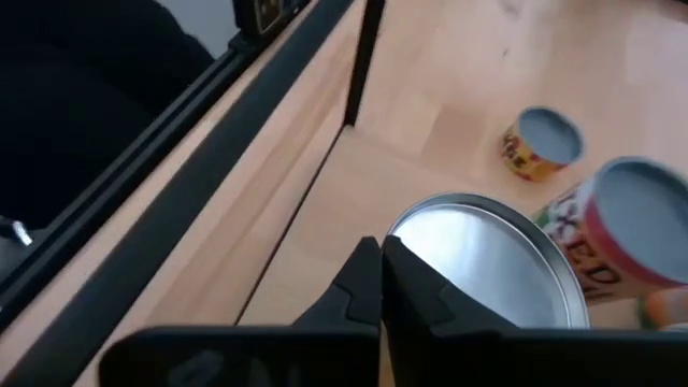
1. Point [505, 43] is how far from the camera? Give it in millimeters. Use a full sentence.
Point [505, 43] sits 419 mm from the camera.
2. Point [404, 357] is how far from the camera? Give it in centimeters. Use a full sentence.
From the viewpoint of this photo, point [404, 357] is 7.4 cm away.
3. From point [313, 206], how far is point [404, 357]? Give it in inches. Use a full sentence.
The straight-line distance between point [313, 206] and point [404, 357] is 6.2 in.
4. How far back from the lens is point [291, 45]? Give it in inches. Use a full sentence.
Relative to the camera, point [291, 45] sits at a depth of 4.2 in.
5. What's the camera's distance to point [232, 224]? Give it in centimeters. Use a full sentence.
The distance between the lens and point [232, 224] is 26.2 cm.
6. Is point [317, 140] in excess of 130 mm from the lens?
Yes.
